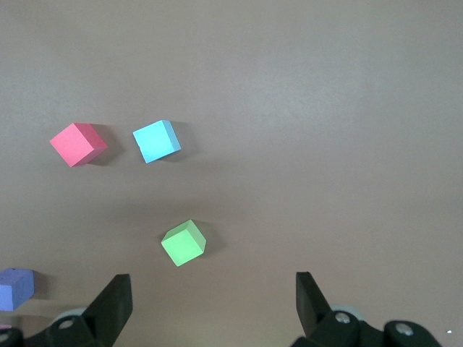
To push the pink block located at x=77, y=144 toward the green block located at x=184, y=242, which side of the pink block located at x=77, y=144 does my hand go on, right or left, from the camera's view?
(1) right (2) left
2

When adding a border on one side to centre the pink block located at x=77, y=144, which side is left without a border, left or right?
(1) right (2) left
1

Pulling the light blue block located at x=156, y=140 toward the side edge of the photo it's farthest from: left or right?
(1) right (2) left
1

